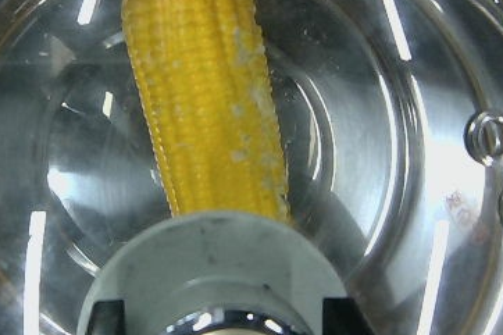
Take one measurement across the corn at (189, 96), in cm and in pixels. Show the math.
True span ≈ 4.8 cm
Edges: (144, 108), (269, 77)
Span in the image = √((269 − 144)² + (108 − 77)²) = 129 px
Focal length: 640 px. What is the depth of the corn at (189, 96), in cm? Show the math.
Distance from the camera = focal length × true span ÷ span in the image = 640 × 4.8 ÷ 129 = 23.8 cm
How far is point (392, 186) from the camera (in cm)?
27.4
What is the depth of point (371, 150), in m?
0.277
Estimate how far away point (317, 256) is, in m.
0.160
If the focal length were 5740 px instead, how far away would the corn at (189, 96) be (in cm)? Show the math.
Distance from the camera = focal length × true span ÷ span in the image = 5740 × 4.8 ÷ 129 = 213.6 cm
